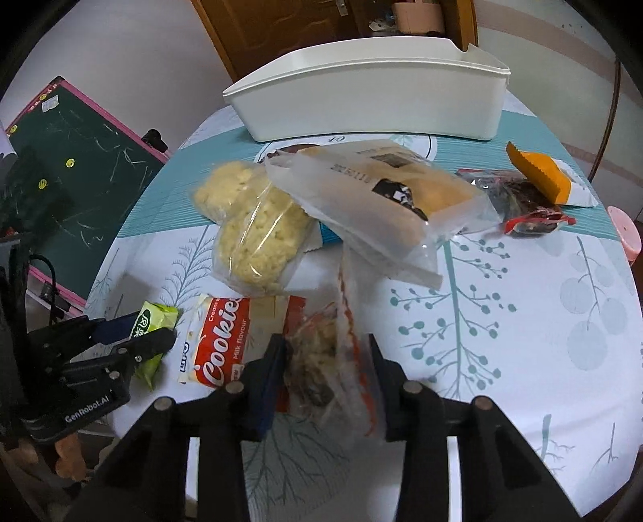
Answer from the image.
From the viewpoint of this photo, the white bin @ (x=362, y=100) is 19.3 cm away.
Comparing how far the dark snack bag @ (x=519, y=201) and the spot at (x=134, y=307) are from the camera, the farther is the spot at (x=134, y=307).
Of the spot at (x=269, y=317) and the spot at (x=234, y=406), the one sitting further away is the spot at (x=269, y=317).
The depth of the spot at (x=181, y=169) is 33.4 cm.
How much farther the spot at (x=393, y=105) is than the spot at (x=312, y=358) from the camera: 9.1 cm.
